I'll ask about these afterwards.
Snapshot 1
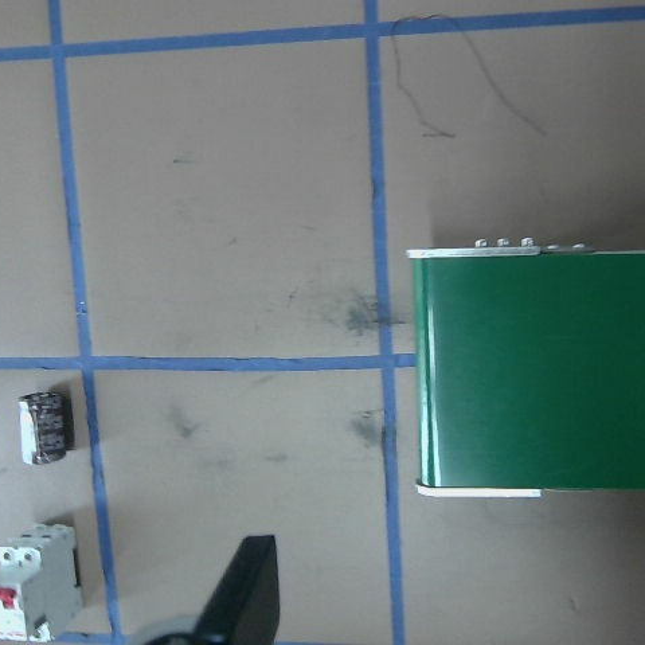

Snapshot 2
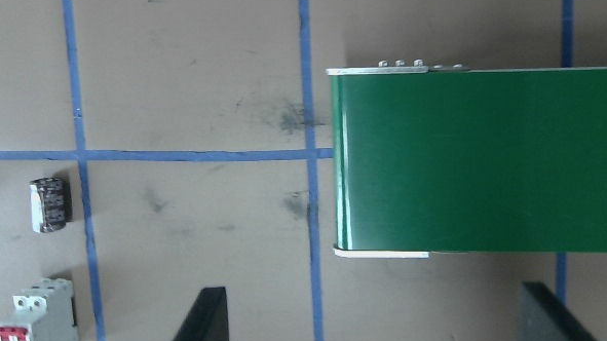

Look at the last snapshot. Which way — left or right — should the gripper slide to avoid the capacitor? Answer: right
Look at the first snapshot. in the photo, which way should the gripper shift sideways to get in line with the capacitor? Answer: left
